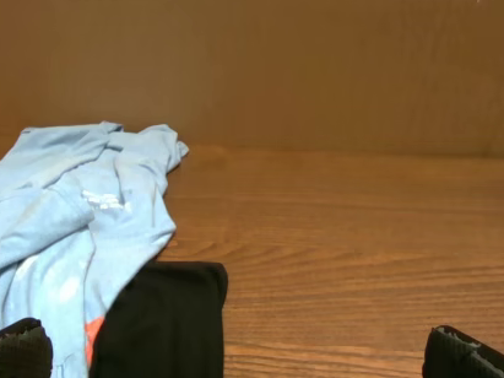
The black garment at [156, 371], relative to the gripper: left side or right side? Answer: left
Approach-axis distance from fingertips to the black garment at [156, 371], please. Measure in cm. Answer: 11.1 cm
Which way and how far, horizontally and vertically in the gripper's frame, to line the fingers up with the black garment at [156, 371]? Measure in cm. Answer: left by 5.2 cm, then down by 14.1 cm
